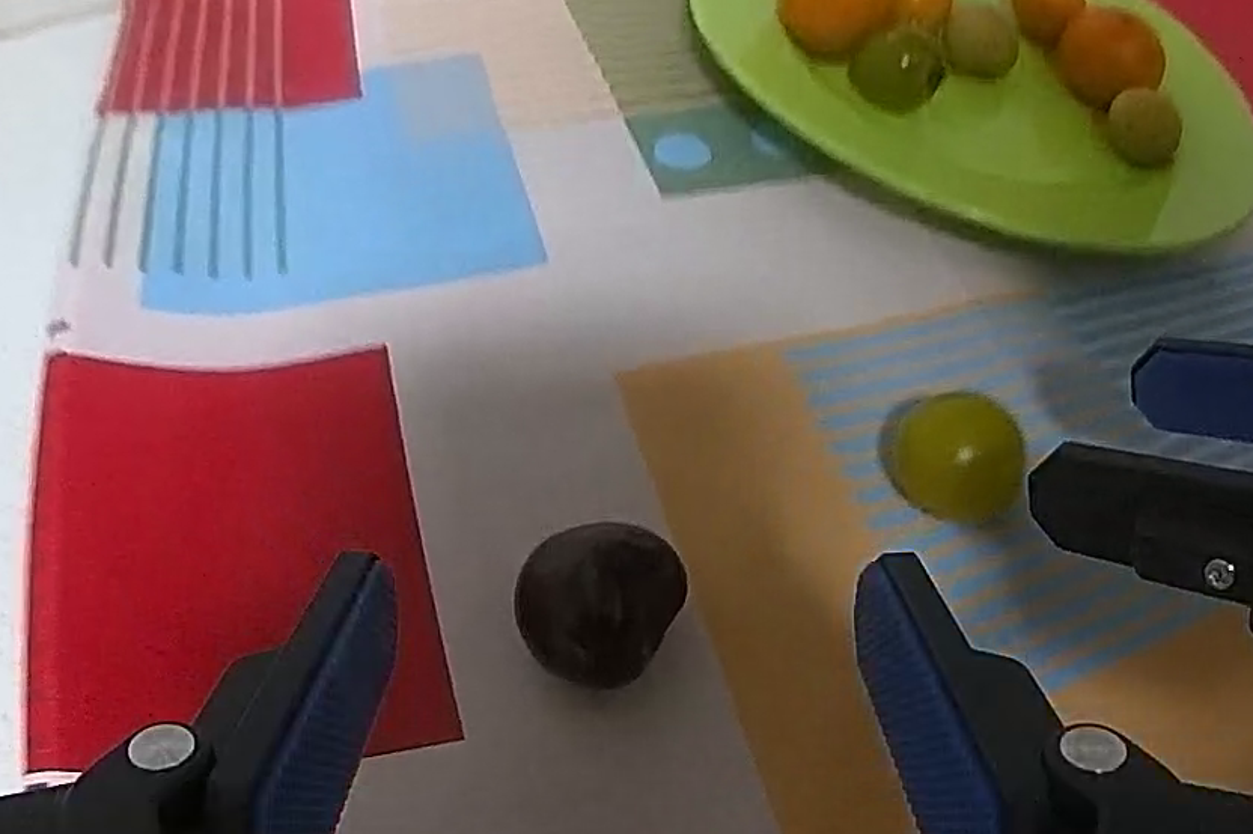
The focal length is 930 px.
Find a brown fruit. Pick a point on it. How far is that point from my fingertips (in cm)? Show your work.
Where the fingertips would meet: at (624, 573), depth ~ 13.1 cm
Brown fruit: at (600, 605), depth ~ 15.0 cm
Forward = object depth - fingertip depth = 15.0 - 13.1 = 1.9 cm
Right of the fingertips ~ -0.4 cm
Down from the fingertips ~ 1.1 cm
Straight-line distance = sqrt(forward**2 + right**2 + down**2) = sqrt(1.9**2 + (-0.4)**2 + 1.1**2) = 2.2 cm
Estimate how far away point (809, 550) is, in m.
0.185
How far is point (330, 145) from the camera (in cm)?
25.8
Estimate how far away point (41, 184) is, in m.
0.244
